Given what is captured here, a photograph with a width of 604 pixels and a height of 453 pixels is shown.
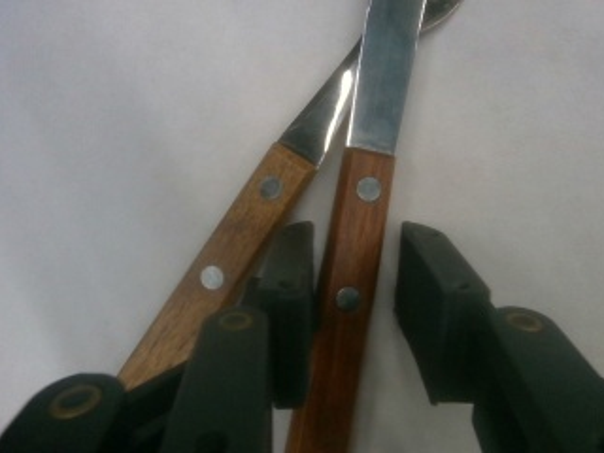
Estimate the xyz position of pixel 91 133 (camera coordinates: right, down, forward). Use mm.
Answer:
(-62, -28, 123)

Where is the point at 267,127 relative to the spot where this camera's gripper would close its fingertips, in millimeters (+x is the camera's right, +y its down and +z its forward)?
(-24, -34, 4)

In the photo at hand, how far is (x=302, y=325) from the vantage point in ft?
0.228

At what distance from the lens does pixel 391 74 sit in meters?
0.104

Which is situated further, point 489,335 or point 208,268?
point 208,268

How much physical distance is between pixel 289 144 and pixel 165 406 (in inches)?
2.56

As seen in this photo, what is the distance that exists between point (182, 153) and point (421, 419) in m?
0.098

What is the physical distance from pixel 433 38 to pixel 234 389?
10.3 centimetres

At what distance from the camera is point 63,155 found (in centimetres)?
12.4

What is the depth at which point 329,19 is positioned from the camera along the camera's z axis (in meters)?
0.115

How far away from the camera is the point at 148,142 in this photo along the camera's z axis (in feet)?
0.397

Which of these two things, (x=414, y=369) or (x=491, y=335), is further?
(x=414, y=369)

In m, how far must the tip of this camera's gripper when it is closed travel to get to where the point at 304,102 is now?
0.043

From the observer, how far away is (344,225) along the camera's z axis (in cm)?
10.0

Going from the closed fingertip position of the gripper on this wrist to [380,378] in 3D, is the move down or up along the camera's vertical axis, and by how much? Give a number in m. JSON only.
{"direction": "down", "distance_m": 0.034}

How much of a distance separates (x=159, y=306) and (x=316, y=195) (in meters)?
0.054

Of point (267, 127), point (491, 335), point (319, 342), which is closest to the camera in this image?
point (491, 335)

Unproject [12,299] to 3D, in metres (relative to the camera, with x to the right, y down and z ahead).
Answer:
(-0.085, 0.021, 0.124)

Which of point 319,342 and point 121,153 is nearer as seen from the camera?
point 319,342

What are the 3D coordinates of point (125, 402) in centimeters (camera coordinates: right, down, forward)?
(-2.4, 2.4, 5.8)

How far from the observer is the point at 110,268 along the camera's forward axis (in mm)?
120

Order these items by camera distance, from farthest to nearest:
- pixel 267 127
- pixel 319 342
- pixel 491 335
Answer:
pixel 267 127
pixel 319 342
pixel 491 335

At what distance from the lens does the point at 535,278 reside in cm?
10.4

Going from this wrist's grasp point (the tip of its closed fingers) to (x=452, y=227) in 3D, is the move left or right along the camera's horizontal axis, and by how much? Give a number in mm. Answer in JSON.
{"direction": "right", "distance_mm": 26}

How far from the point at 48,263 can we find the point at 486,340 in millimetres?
120

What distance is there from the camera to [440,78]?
0.362 feet

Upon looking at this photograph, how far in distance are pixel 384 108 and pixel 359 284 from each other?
4.5 centimetres
